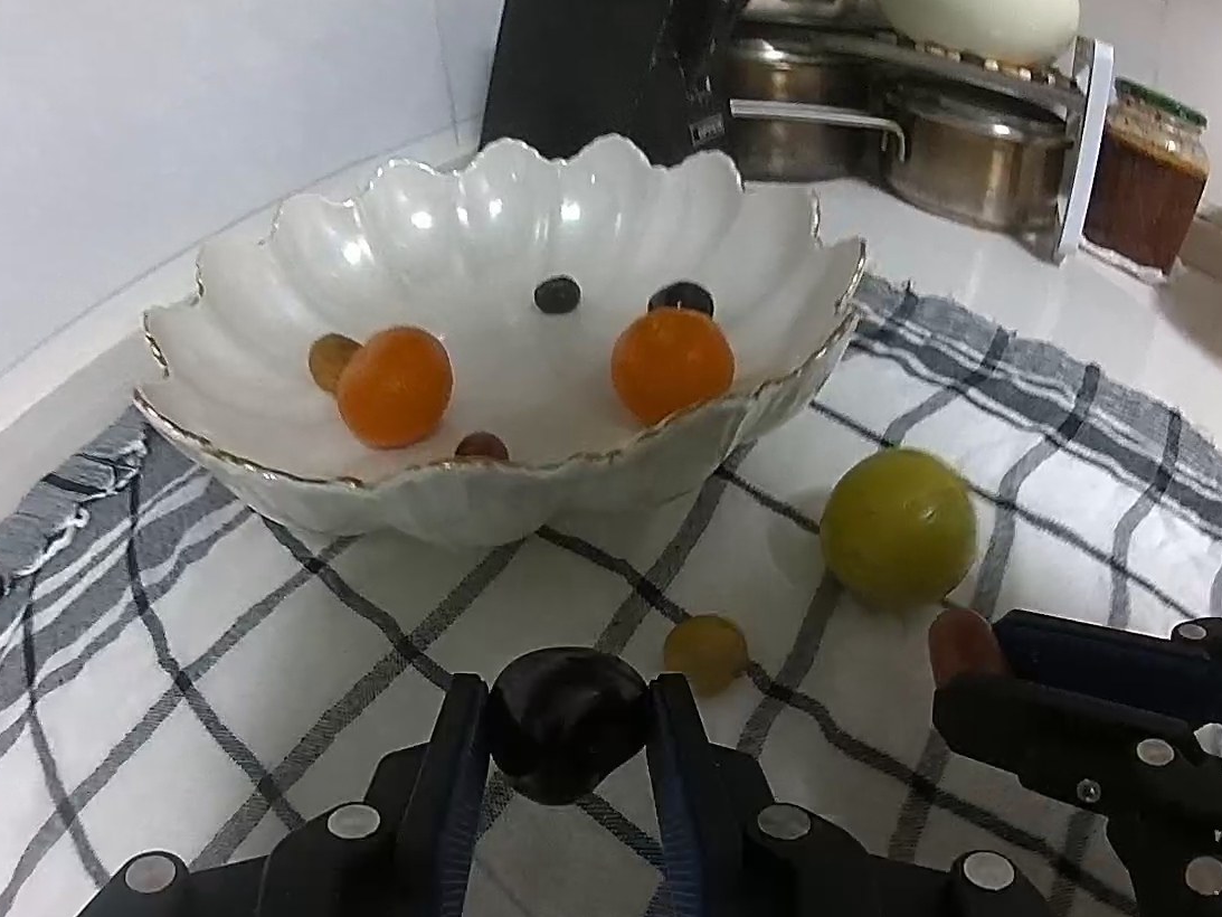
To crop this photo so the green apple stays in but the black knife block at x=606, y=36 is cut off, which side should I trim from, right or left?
left
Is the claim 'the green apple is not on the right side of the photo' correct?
no
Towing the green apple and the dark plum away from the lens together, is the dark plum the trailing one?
yes
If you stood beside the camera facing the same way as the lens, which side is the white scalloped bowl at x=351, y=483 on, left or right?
left
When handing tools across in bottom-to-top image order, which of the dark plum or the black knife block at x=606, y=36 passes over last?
the black knife block
